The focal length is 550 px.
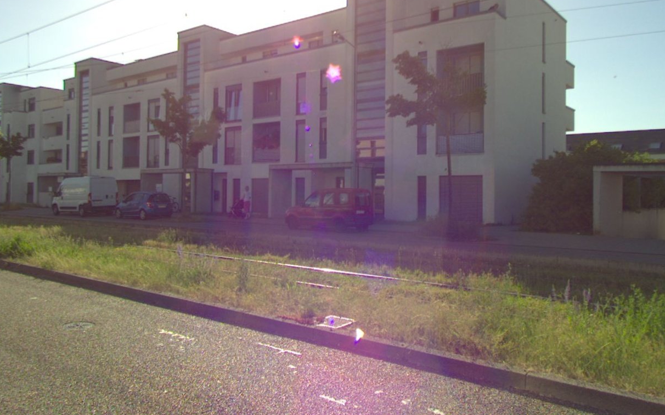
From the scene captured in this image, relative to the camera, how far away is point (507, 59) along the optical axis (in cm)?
2705

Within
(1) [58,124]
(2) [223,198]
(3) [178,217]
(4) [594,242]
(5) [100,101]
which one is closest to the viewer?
(4) [594,242]

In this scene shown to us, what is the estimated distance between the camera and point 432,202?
90.7ft

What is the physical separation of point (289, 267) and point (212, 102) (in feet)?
96.1

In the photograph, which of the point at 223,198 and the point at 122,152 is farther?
the point at 122,152

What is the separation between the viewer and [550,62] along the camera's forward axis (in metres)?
32.6

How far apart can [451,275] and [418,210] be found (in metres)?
18.3

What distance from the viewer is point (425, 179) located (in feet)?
91.8

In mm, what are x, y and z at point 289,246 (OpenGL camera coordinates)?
(-1207, -1057, -15286)

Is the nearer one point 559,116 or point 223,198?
point 559,116

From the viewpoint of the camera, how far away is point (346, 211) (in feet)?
70.6

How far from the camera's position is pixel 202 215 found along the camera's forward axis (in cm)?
3410

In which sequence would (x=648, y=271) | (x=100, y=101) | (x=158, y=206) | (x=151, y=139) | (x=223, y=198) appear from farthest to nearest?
(x=100, y=101)
(x=151, y=139)
(x=223, y=198)
(x=158, y=206)
(x=648, y=271)

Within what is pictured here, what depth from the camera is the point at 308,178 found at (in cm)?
3253

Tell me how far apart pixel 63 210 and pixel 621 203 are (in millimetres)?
31595

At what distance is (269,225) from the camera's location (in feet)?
87.9

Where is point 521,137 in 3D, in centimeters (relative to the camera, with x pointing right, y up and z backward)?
(978, 356, -2865)

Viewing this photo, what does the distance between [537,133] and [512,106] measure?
401cm

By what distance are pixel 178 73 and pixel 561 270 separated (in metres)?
34.6

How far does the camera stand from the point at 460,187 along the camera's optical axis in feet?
87.8

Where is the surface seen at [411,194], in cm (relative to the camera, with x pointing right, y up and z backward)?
(407, 64, -2836)

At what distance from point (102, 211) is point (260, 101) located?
12216 mm

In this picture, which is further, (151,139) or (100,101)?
(100,101)
